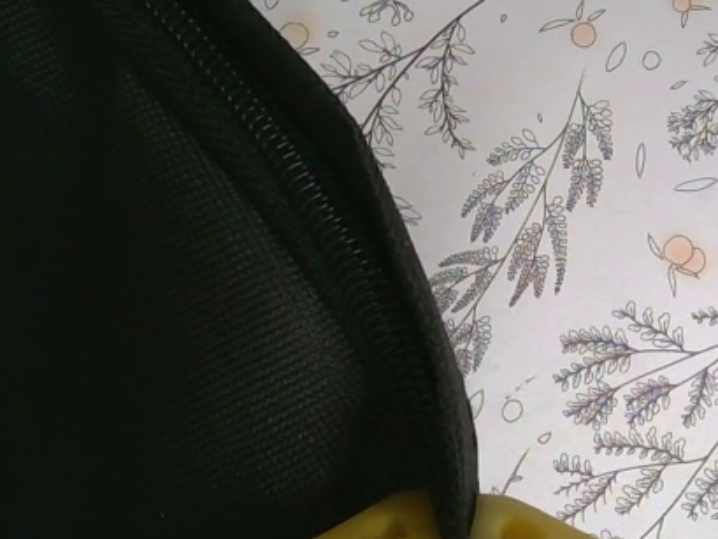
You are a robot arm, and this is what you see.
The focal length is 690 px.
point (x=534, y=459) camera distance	185 millimeters
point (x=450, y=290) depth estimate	195 millimeters
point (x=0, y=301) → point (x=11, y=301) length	3 millimeters
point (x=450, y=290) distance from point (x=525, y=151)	48 millimeters
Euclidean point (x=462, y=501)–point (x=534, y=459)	113 millimeters
